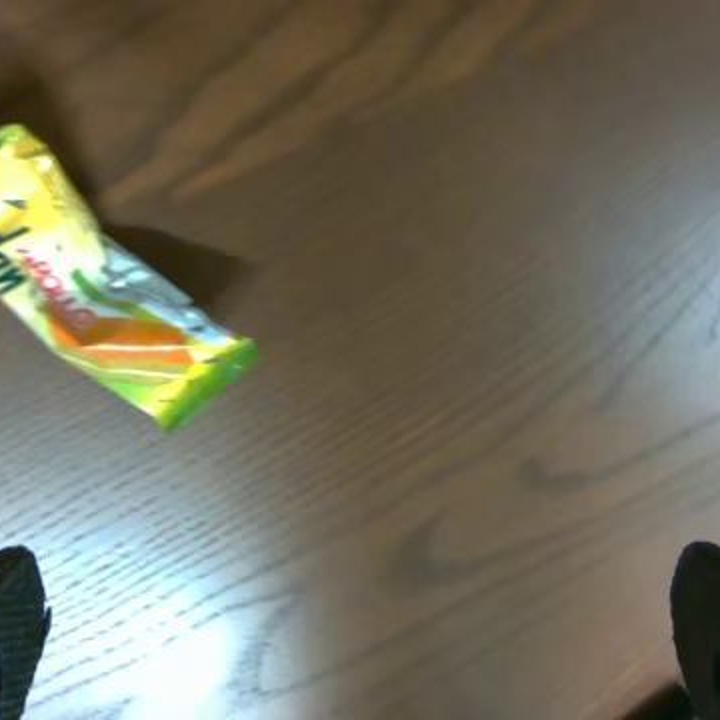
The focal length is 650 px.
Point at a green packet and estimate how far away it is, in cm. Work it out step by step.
Pixel: (75, 301)
Endpoints: (21, 319), (103, 232)
Size in the image = sqrt((103 - 21)**2 + (319 - 232)**2) = 120 px
Actual size ~ 4.0 cm
Depth = focal length * actual size / size in the image = 650 * 4.0 / 120 = 21.7 cm
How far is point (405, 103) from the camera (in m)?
0.265
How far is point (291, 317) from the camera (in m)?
0.268
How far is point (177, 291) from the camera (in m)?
0.229
